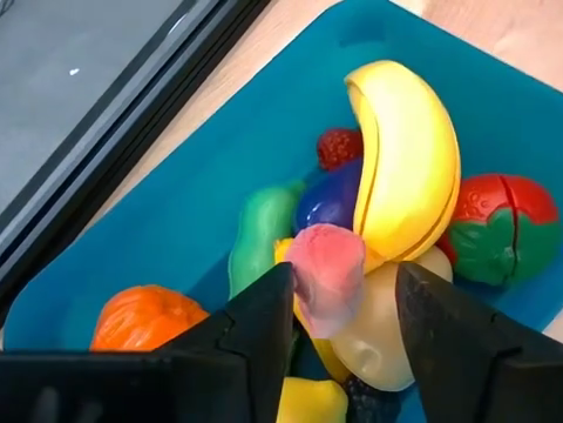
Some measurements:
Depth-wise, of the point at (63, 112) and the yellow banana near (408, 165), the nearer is the yellow banana near (408, 165).
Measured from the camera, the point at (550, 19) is nineteen centimetres away.
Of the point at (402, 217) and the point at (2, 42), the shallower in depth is the point at (402, 217).
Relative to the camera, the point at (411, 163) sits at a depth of twelve centimetres.
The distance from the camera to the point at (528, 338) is six centimetres.
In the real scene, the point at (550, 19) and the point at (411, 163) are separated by fifteen centimetres, point to point.
